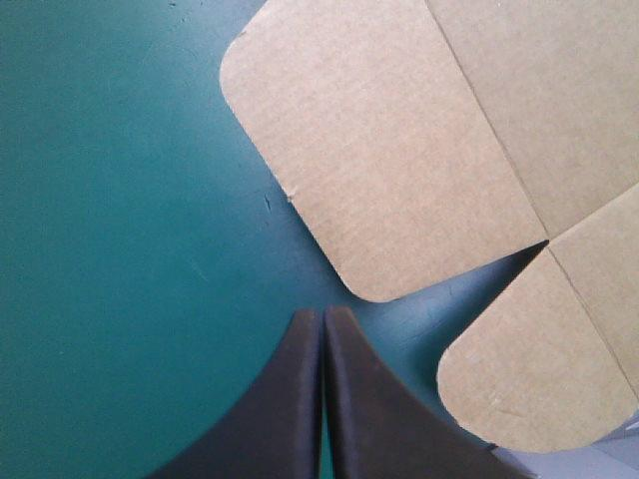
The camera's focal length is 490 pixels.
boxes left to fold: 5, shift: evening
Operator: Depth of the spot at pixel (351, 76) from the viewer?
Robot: 27.3 cm
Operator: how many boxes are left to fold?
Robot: 5 boxes
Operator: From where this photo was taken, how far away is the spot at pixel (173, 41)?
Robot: 29.0 cm
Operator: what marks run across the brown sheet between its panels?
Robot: straight fold lines
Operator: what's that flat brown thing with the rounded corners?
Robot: it looks like a piece of cardboard, probably an unfolded box.
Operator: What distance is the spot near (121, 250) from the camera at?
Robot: 27.2 cm
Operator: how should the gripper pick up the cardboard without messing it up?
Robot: grip it gently by a flap edge so it doesn't bend or crease.
